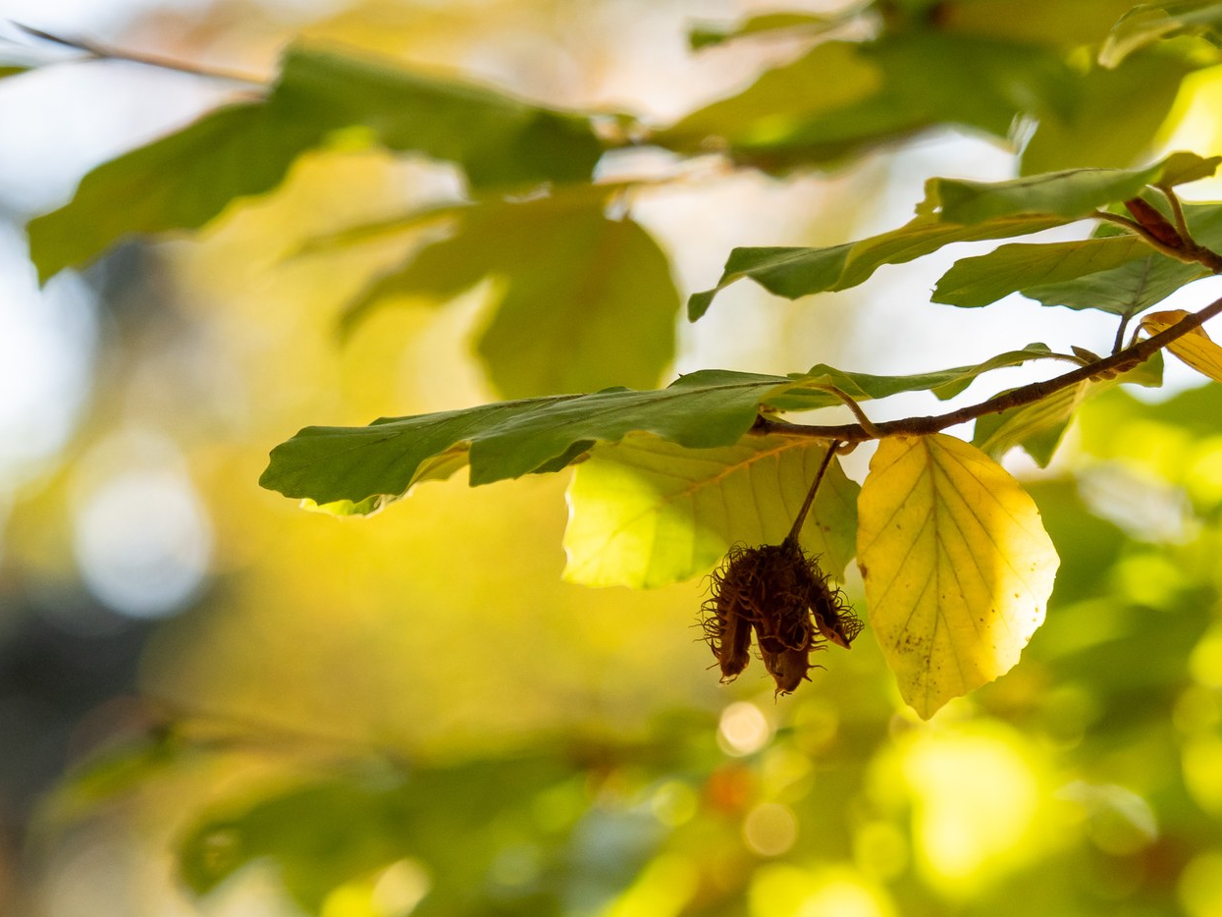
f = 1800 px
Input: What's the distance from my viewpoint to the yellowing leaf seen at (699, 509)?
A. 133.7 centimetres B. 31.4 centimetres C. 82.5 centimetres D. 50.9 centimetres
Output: B
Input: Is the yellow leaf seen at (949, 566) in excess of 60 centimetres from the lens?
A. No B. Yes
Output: A
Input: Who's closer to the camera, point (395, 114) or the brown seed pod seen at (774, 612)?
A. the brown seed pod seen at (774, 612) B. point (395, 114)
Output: A
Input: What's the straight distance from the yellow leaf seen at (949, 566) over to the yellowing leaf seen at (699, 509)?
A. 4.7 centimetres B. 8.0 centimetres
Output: A
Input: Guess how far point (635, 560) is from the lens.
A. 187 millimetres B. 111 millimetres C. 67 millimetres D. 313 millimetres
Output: D
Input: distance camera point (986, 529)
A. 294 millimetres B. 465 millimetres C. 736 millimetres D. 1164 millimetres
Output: A
